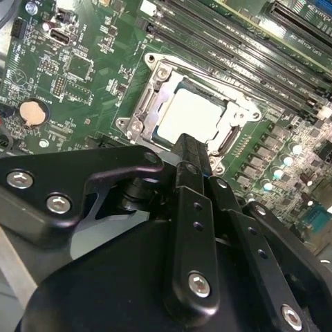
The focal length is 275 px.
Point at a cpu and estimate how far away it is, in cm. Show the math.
Pixel: (188, 115)
Opposite edges: (166, 109), (215, 133)
Span in pixels = sqrt((215 - 166)^2 + (133 - 109)^2) = 55 px
True span ≈ 4.5 cm
Distance = focal length * true span / span in pixels = 275 * 4.5 / 55 = 22.5 cm
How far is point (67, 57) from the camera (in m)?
0.205
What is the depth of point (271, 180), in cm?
25.2
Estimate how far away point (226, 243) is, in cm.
9.3
